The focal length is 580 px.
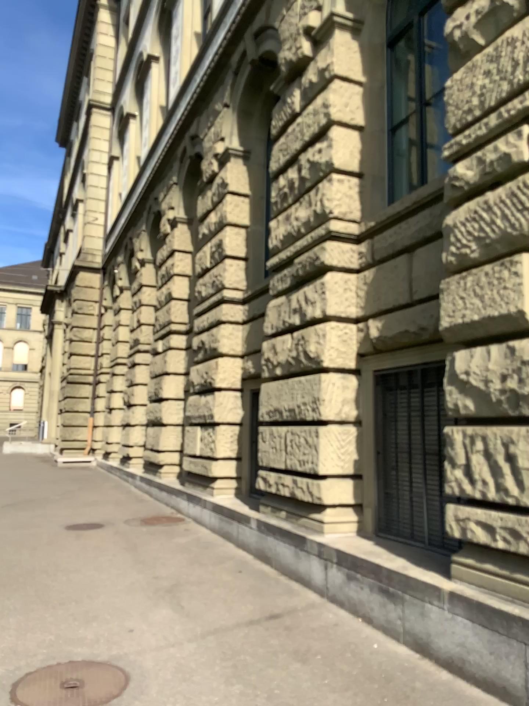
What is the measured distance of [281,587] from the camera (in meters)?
4.91

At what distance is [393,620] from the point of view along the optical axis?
4.03 metres

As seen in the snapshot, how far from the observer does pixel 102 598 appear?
4.61 metres

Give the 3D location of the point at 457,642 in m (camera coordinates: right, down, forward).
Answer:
(1.16, 1.77, 3.46)

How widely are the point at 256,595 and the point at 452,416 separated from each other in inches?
86.6

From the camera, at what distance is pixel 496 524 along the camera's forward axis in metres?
3.48

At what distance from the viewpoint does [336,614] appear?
4445 mm

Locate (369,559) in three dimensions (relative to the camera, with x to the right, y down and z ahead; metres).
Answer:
(0.79, 1.60, 4.32)

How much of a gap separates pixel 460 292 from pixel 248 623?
2.78 metres

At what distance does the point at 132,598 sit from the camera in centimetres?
462

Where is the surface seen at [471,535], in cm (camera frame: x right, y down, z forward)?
(130, 119, 364)

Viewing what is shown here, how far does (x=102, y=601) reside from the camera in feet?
15.0

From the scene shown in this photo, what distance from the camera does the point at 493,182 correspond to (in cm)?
381

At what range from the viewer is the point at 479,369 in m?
3.65
